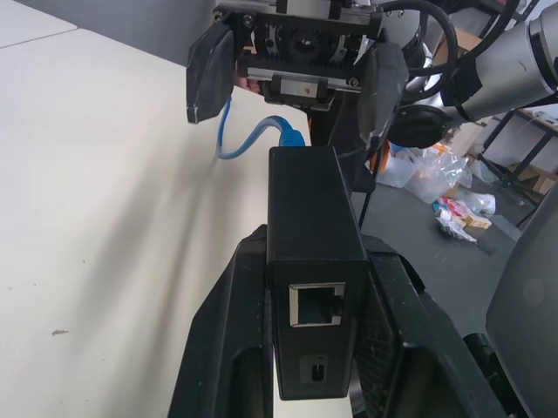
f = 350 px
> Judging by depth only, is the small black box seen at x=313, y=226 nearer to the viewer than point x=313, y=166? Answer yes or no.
Yes.
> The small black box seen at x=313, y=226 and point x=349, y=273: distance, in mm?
I'd say 13 millimeters.
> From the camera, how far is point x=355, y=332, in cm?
Maybe 7.4 centimeters.
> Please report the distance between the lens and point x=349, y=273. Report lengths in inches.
Close to 2.7 inches.
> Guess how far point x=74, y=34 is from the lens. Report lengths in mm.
Looks like 494 millimeters.
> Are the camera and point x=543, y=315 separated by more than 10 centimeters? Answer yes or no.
Yes.
